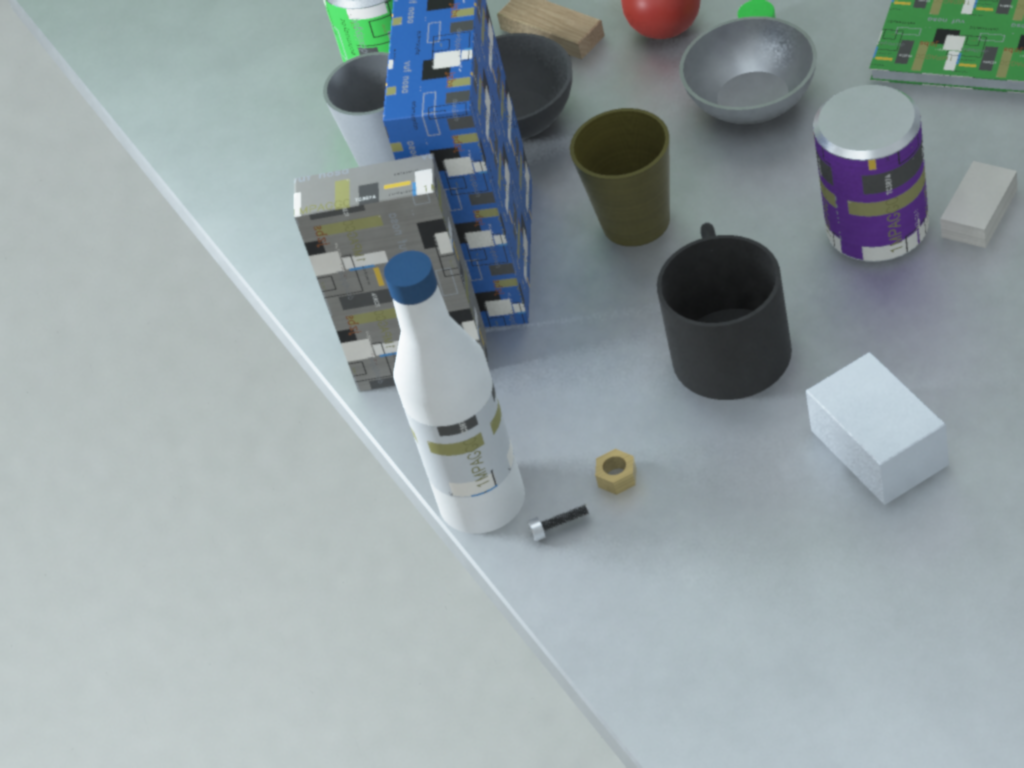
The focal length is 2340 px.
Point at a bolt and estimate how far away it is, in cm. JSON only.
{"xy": [555, 521], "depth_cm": 156.2}
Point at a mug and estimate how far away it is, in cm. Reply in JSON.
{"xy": [719, 295], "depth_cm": 165.4}
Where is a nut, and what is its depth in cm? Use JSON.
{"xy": [611, 464], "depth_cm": 159.1}
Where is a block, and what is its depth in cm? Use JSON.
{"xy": [979, 204], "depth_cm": 166.5}
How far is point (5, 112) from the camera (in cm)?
324.0
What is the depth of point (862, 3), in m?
1.86
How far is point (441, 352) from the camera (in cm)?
146.3
